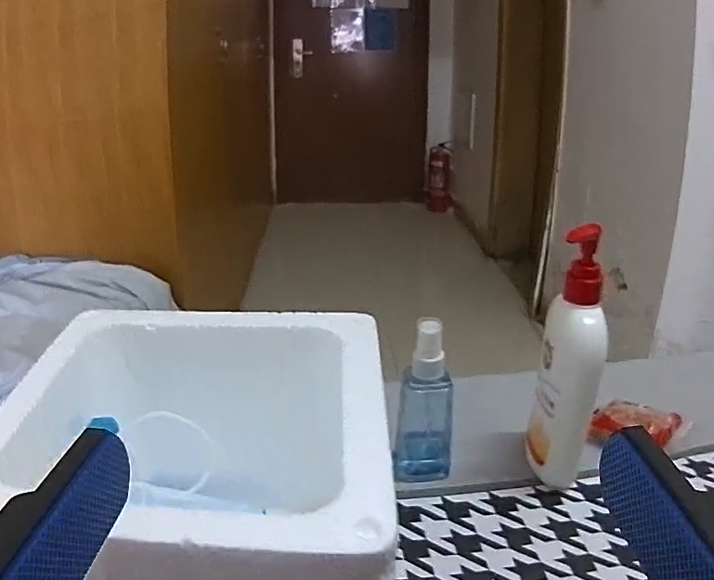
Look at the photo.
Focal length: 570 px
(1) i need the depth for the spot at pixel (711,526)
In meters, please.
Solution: 0.073 m
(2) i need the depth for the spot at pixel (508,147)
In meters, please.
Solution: 2.748 m
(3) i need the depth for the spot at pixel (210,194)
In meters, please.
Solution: 1.769 m
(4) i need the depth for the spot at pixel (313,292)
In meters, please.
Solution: 2.591 m
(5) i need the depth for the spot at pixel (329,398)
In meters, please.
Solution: 0.319 m
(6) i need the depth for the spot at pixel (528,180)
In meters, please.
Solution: 2.808 m
